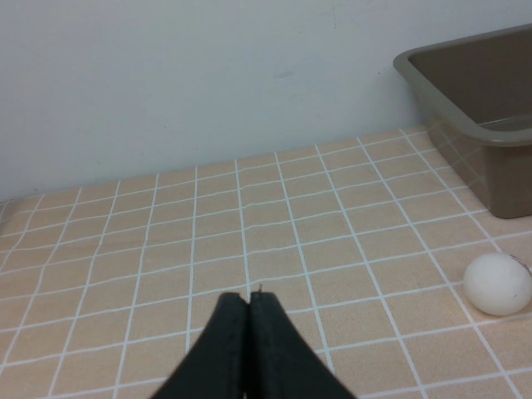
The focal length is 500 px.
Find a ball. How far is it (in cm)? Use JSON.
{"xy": [497, 283], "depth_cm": 31.5}
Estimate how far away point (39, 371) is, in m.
0.375
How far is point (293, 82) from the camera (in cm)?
56.8
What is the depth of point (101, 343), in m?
0.386
